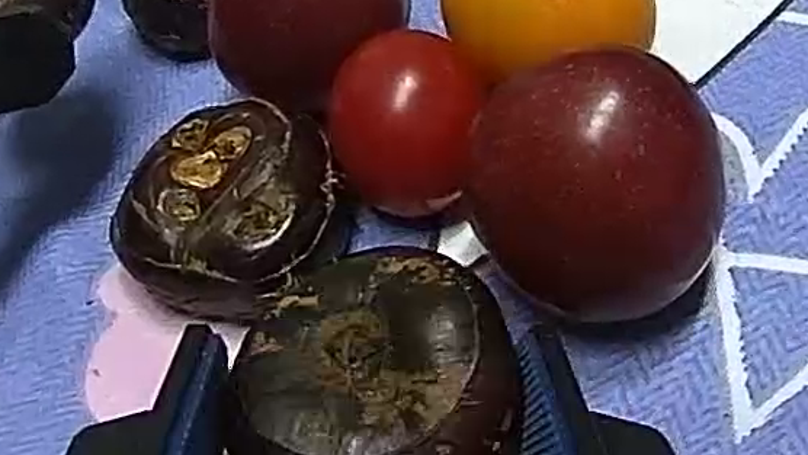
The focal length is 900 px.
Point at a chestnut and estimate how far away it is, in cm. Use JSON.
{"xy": [371, 396], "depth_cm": 11.0}
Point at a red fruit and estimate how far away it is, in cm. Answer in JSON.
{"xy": [598, 160], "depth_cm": 11.4}
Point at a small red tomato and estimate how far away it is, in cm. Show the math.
Pixel: (404, 101)
Endpoints: (380, 209), (421, 30)
Size in the image = sqrt((421 - 380)**2 + (209 - 30)**2) = 184 px
Physical size ~ 3.1 cm
Depth = focal length * physical size / size in the image = 900 * 3.1 / 184 = 15.2 cm
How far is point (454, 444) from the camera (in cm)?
10.4
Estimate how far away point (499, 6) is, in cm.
14.8
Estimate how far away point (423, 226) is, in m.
0.15
